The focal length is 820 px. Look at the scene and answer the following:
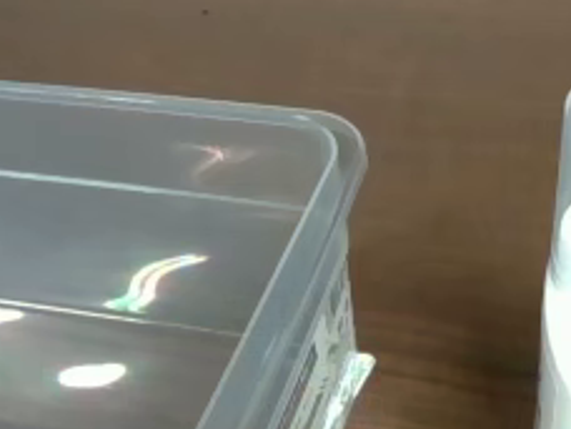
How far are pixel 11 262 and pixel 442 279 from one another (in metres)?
0.165

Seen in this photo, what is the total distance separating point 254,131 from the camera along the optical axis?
0.250m

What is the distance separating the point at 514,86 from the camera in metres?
0.407

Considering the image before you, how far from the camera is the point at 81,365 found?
1.035 ft

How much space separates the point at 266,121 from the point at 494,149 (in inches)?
6.31

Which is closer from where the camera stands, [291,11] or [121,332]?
[121,332]

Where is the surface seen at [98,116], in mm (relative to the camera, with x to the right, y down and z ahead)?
(-55, -30, 269)

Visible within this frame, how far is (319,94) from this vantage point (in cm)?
42.9

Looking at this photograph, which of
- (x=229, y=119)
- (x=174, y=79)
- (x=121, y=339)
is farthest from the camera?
(x=174, y=79)

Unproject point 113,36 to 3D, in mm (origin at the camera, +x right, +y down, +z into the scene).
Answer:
(-97, -104, 512)

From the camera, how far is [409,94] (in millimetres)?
416

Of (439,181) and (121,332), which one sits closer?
(121,332)

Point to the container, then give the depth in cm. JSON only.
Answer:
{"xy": [274, 390], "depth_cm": 18.8}

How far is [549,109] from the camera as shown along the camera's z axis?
0.387 metres

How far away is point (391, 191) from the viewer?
361 mm

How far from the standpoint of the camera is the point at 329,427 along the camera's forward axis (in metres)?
0.256

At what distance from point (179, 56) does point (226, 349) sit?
0.733ft

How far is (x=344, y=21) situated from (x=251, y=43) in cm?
5.5
